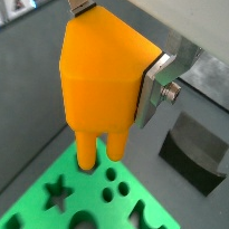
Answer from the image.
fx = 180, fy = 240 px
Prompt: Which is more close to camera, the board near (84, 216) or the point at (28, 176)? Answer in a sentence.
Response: When the board near (84, 216) and the point at (28, 176) are compared by distance to the camera, the closer is the board near (84, 216).

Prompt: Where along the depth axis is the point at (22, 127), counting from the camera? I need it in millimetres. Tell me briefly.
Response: The point at (22, 127) sits 372 mm from the camera.

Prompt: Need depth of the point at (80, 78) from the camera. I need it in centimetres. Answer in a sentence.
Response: The estimated depth of the point at (80, 78) from the camera is 10.2 cm.

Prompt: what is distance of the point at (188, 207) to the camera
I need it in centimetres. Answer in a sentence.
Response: The point at (188, 207) lies at roughly 37.5 cm from the camera.

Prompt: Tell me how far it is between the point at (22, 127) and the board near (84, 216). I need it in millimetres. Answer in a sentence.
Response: The point at (22, 127) and the board near (84, 216) sit about 197 mm from each other.

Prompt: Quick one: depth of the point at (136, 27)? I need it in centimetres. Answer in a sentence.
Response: In this image, the depth of the point at (136, 27) is roughly 62.0 cm.

